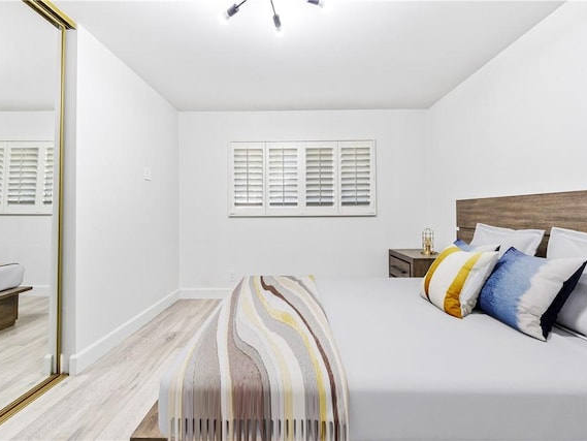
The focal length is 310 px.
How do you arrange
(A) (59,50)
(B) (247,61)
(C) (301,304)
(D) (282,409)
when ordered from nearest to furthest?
1. (D) (282,409)
2. (C) (301,304)
3. (A) (59,50)
4. (B) (247,61)

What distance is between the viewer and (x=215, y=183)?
13.6 ft

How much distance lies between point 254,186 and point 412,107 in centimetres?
230

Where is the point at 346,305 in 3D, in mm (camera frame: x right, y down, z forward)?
(311, 504, 1868)

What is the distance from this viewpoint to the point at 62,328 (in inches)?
87.2

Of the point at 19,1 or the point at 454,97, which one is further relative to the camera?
the point at 454,97

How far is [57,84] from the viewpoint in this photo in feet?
7.08

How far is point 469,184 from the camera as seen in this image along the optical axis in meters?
3.20

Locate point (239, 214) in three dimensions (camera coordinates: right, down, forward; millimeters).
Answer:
(-718, -82, 4127)

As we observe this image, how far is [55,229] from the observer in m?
2.17

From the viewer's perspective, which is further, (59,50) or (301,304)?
(59,50)

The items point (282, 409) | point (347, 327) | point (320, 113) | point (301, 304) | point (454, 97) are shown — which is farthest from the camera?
point (320, 113)

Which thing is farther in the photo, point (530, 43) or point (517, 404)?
point (530, 43)

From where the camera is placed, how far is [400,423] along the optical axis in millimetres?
1027

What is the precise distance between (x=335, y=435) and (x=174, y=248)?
136 inches

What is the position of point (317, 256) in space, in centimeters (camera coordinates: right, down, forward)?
(31, 48, 417)

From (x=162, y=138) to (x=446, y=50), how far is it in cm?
304

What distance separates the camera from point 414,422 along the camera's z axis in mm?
1030

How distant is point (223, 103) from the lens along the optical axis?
12.6ft

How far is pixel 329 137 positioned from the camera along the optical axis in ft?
13.6

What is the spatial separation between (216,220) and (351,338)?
123 inches

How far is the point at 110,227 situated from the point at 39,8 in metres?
1.58

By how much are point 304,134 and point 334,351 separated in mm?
3359
